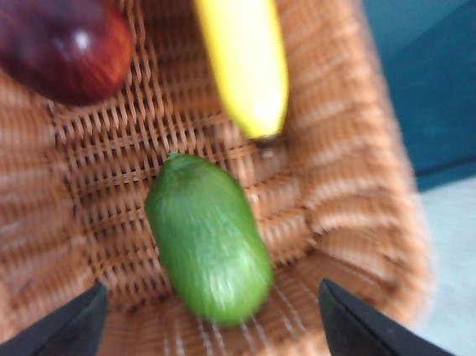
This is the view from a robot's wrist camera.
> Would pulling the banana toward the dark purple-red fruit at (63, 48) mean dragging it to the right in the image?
no
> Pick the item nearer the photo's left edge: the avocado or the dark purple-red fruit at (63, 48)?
the dark purple-red fruit
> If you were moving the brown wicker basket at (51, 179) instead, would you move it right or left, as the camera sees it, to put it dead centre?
right
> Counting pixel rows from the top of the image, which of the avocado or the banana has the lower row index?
the banana
